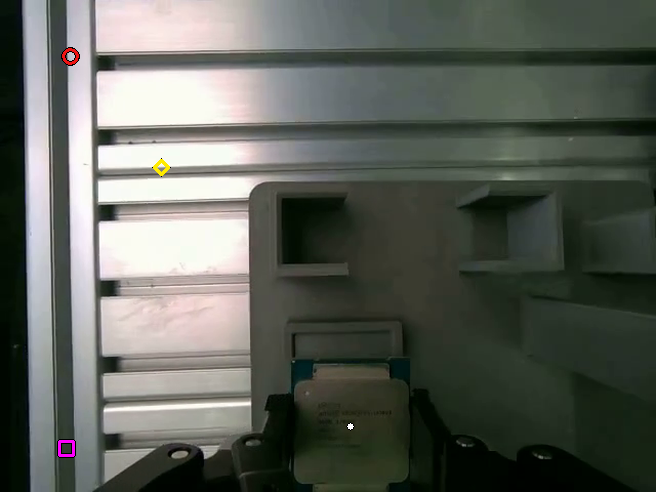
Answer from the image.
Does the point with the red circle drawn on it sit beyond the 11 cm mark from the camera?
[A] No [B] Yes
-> B
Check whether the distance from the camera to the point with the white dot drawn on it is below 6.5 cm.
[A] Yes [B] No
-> B
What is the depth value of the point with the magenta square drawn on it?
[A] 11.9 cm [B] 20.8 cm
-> B
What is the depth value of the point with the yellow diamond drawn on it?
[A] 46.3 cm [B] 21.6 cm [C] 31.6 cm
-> B
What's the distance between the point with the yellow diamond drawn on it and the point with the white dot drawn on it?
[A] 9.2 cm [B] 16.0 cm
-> B
